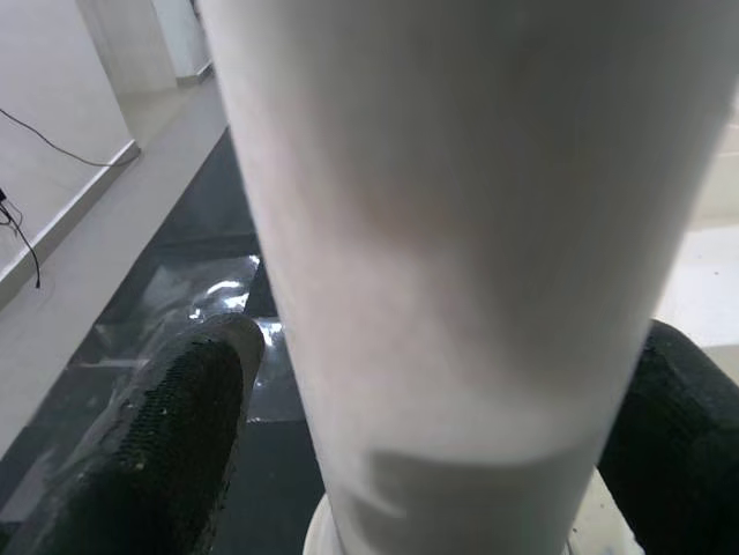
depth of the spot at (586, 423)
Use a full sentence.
The spot at (586, 423) lies at roughly 0.066 m from the camera.
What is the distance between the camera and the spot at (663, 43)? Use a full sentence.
The camera sees the spot at (663, 43) at a depth of 0.039 m.
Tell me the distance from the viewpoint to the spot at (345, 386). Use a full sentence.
The spot at (345, 386) sits 0.062 m from the camera.
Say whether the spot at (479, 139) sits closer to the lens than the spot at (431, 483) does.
yes
